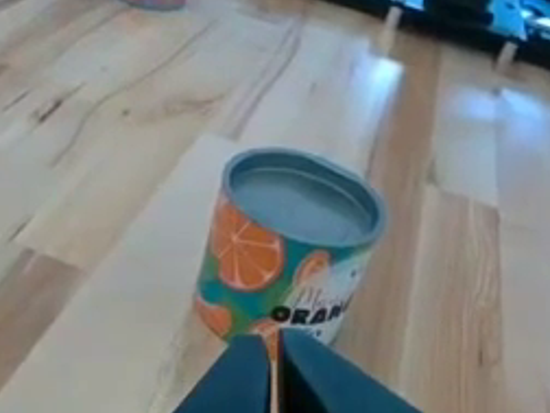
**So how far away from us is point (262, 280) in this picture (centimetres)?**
25.8 centimetres

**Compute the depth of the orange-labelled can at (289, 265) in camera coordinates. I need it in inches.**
9.9 inches

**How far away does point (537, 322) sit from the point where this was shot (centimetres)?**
34.7 centimetres

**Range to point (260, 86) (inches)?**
19.3 inches

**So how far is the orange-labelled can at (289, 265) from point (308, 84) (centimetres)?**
28.4 centimetres

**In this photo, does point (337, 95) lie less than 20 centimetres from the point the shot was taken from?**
nope

